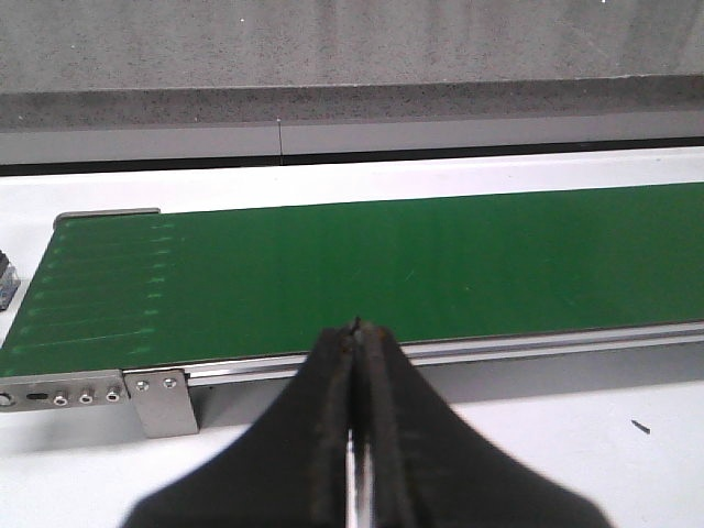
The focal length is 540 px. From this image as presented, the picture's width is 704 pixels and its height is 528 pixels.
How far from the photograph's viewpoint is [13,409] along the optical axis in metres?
0.315

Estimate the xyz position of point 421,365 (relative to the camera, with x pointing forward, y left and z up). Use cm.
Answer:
(35.1, -4.5, -8.2)

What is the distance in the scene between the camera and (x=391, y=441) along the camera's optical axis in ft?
0.243

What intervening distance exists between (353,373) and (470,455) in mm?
43

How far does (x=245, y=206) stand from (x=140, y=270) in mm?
182

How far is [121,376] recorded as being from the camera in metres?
0.315

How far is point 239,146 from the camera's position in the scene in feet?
1.939

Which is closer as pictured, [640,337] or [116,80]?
[640,337]

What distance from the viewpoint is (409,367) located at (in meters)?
0.097

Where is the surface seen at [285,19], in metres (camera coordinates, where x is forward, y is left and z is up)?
(0.684, 0.085, 0.278)

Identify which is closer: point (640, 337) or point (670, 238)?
point (640, 337)

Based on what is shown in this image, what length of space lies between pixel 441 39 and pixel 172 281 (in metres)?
0.453

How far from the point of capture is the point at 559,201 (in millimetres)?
452

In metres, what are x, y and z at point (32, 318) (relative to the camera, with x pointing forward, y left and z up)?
(0.344, 0.203, -0.050)

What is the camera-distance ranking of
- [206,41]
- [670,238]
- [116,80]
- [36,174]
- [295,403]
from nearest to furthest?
[295,403] < [670,238] < [116,80] < [36,174] < [206,41]

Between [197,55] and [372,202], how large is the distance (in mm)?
289

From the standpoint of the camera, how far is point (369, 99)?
1.849 ft

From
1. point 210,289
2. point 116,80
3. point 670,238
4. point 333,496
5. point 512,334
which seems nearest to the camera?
point 333,496

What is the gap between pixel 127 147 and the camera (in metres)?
0.576

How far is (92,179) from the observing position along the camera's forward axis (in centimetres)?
57.4

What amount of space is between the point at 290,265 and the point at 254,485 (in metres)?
0.327

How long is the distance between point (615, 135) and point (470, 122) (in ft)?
0.613

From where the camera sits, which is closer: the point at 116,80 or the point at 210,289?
the point at 210,289
